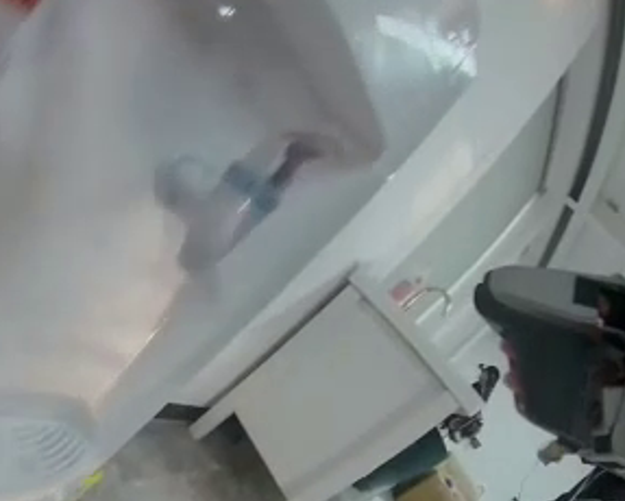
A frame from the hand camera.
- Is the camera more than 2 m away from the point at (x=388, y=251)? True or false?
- false
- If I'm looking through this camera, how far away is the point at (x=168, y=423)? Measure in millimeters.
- 913 mm
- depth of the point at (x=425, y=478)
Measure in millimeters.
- 2260 mm
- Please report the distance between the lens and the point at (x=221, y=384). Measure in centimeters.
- 100.3 cm
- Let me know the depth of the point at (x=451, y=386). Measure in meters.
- 0.828 m
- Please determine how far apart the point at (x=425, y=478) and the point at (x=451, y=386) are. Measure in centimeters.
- 202.2 cm
